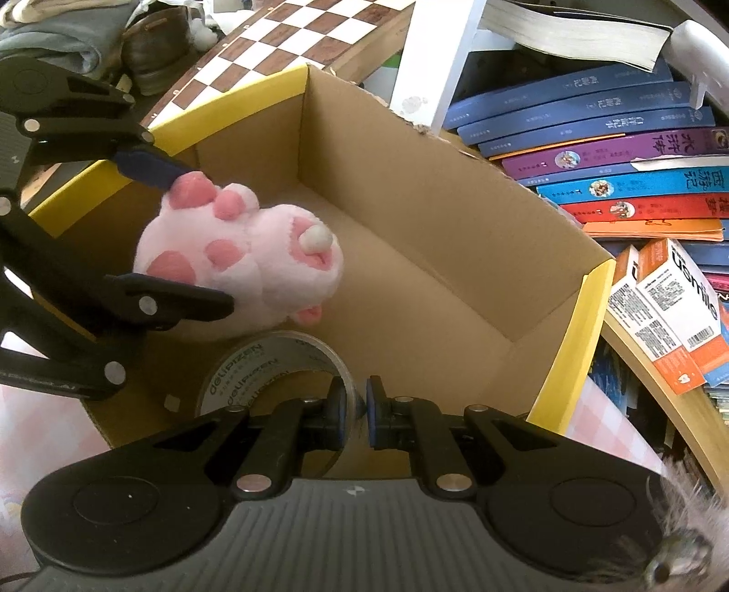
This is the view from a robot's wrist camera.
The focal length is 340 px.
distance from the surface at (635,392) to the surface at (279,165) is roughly 49.4 cm
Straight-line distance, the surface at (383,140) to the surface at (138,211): 15.9 cm.
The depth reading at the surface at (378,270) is 26.1 cm.
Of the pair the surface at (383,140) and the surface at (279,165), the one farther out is the surface at (279,165).
